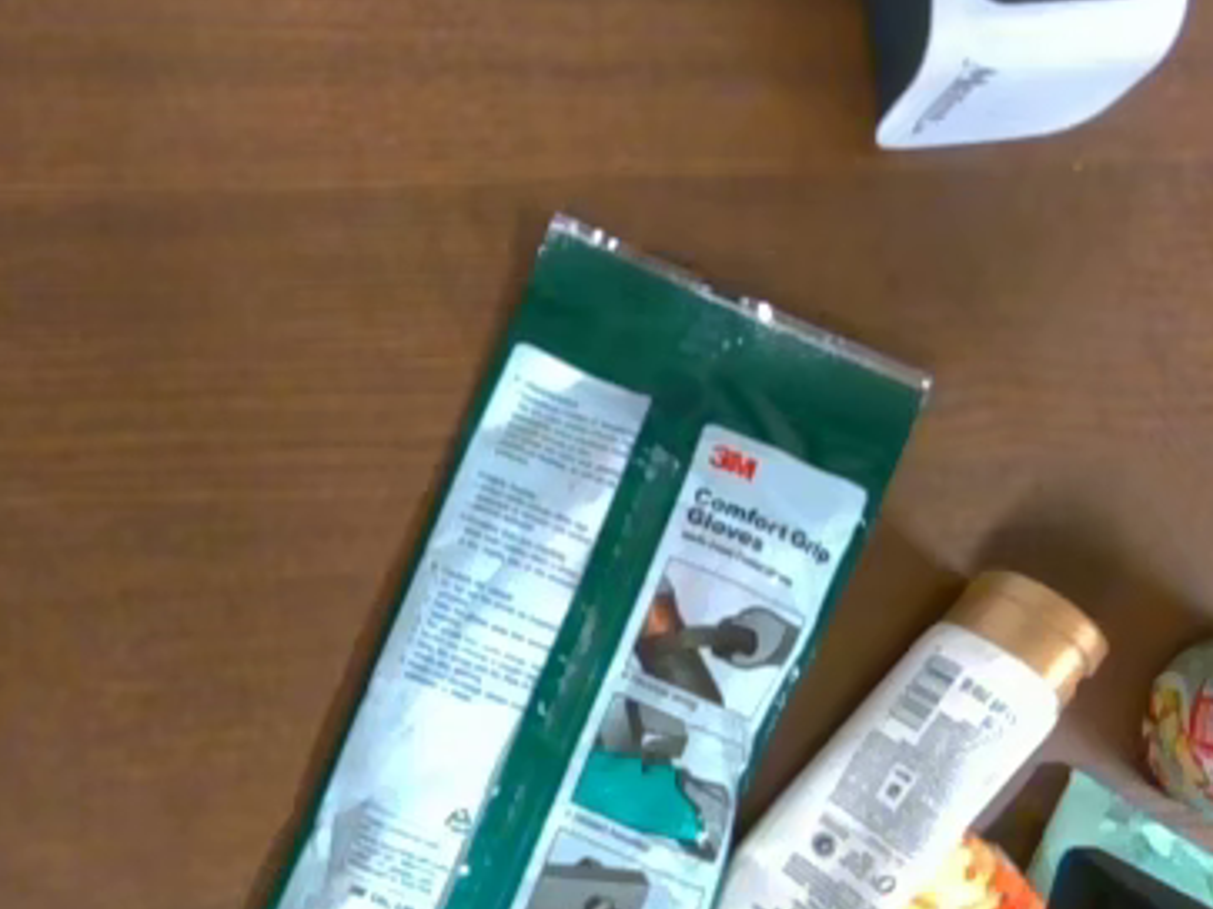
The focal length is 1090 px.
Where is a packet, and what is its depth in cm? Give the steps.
Position in the image: (683, 442)
Endpoints: (379, 647), (733, 795)
Apparent size = √((733 - 379)² + (795 - 647)²) = 384 px
Physical size ≈ 12.4 cm
Distance = focal length × physical size / apparent size = 1090 × 12.4 / 384 = 35.2 cm
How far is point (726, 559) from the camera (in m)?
0.357
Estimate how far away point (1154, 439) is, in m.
0.414
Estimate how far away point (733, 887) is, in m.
0.359
